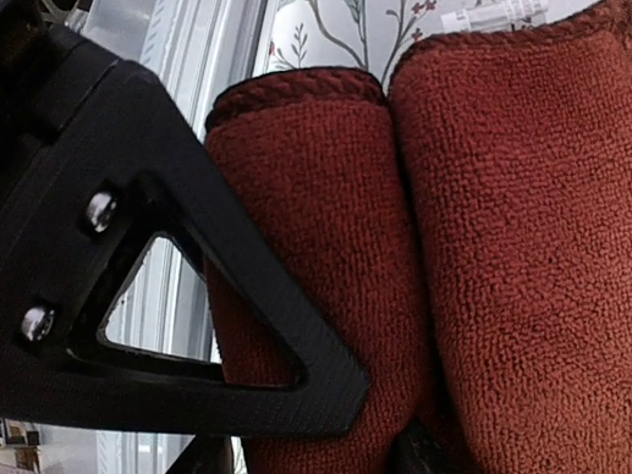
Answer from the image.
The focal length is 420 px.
From the camera, how far is the spot at pixel (12, 472) (inches)? Answer: 22.5
What's the distance from my viewpoint to the spot at pixel (318, 354) (inches)? Answer: 3.0
Say which is more distant from the camera: the spot at pixel (382, 306) or the spot at pixel (265, 23). Answer: spot at pixel (265, 23)
What's the range from the camera to the spot at pixel (429, 133) (inches)? Answer: 3.1
How far does the spot at pixel (248, 441) lie from the point of view of this shot (inches)? Answer: 3.4
Measure the spot at pixel (12, 472) to the spot at pixel (248, 441), straight line. Measure in inches. Answer: 33.8
